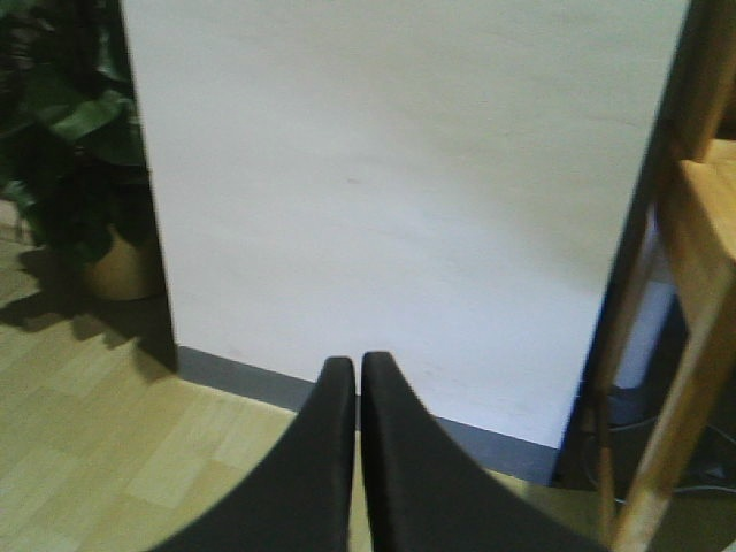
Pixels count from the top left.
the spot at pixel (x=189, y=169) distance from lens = 113.1cm
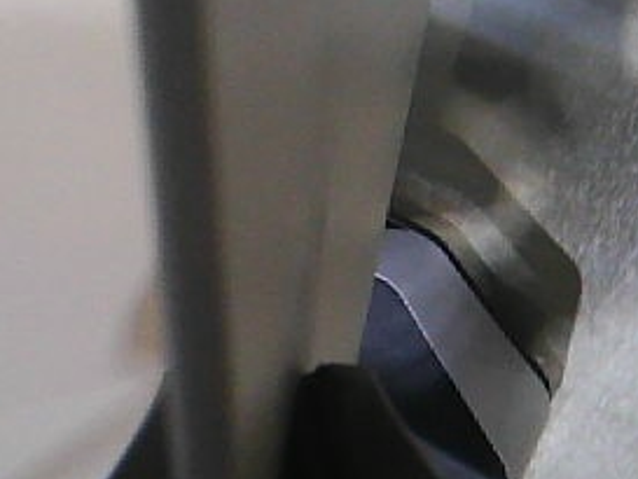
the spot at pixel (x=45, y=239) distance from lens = 32.5cm
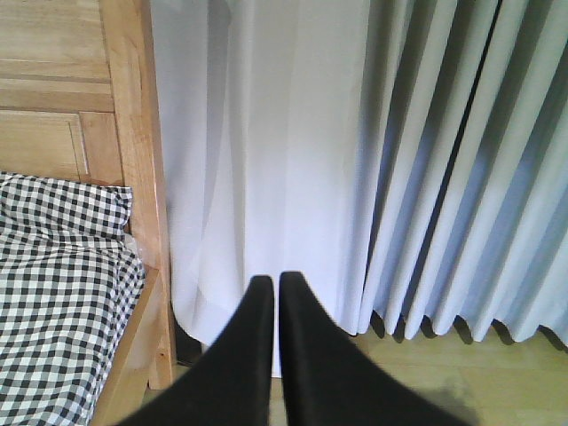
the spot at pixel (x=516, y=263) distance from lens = 118.2cm
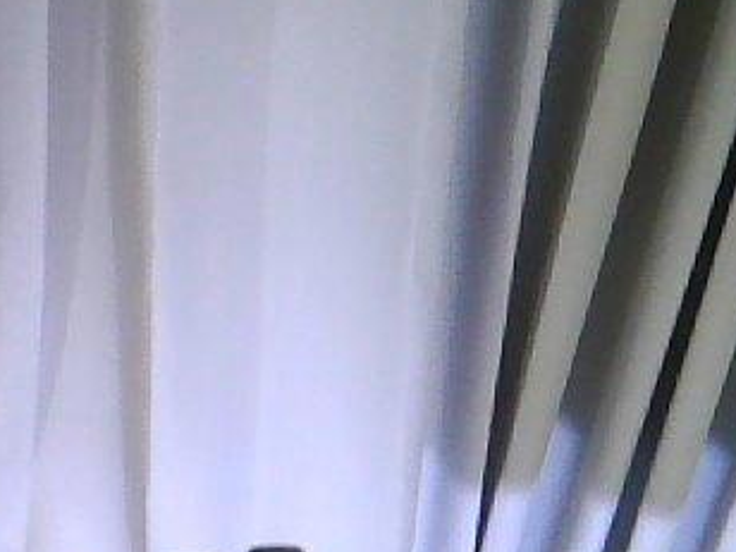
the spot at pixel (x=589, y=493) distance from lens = 120.2cm
